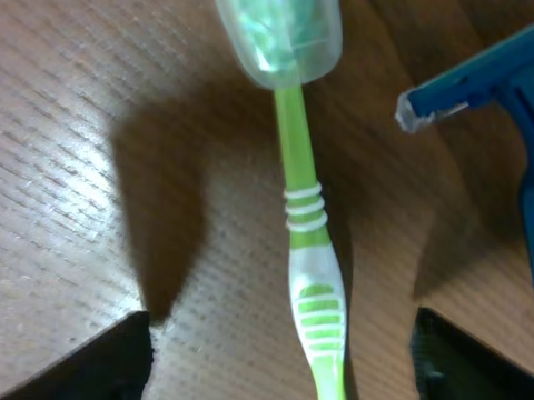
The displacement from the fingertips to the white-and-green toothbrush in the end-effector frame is 0cm to the right, 7cm up and 0cm forward.
